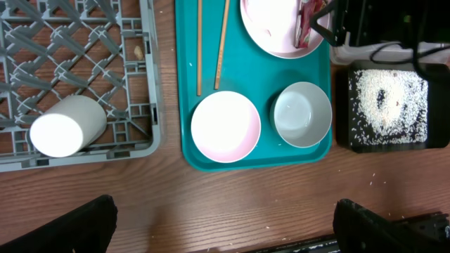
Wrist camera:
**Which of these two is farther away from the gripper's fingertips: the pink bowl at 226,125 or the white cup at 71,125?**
pink bowl

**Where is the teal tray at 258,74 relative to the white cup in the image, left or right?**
right

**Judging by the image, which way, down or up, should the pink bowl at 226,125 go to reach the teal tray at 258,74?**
up

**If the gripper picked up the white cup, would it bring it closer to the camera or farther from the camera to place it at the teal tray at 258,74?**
farther

